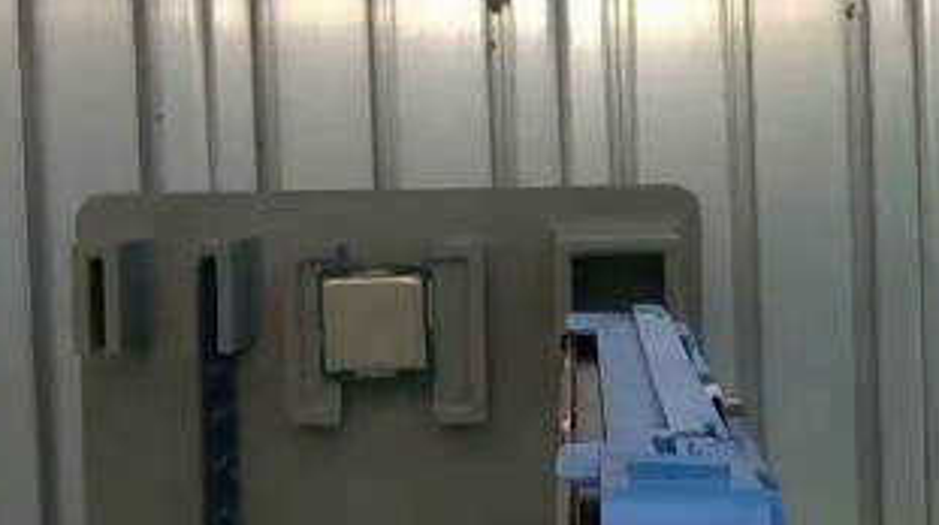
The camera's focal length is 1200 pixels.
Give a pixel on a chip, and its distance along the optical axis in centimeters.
[372, 318], 38 centimetres
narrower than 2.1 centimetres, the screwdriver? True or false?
The camera can't see the screwdriver from here.
